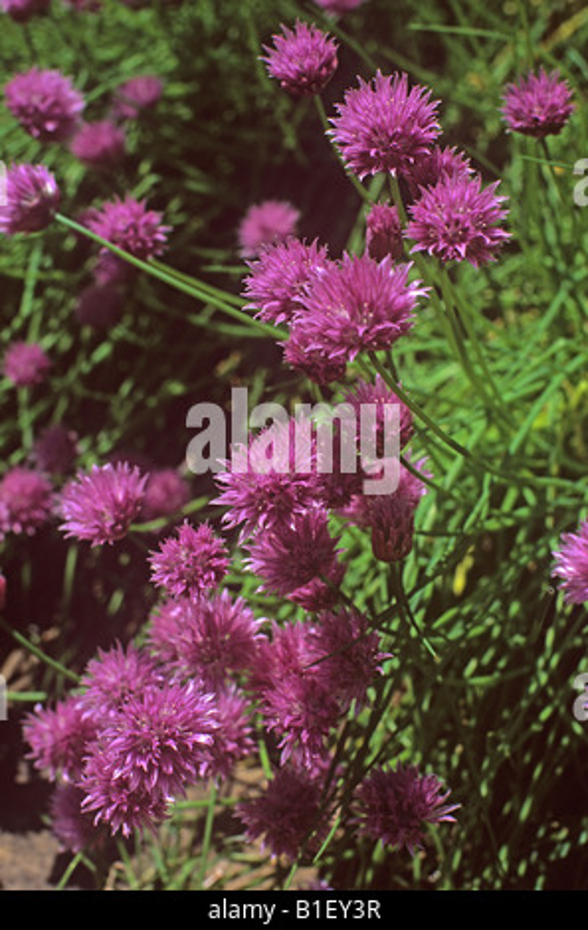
The camera is separated from the bright magenta bloom located at (385, 125) by 419mm.
Depth-wise, of point (224, 644) and point (491, 715), the nearer is point (224, 644).
The scene depth at point (367, 442) is 425mm.
The distance from the camera to point (414, 113) is 422mm.
As the crow flies, point (414, 113) to the bright magenta bloom located at (385, 125) is 10mm.
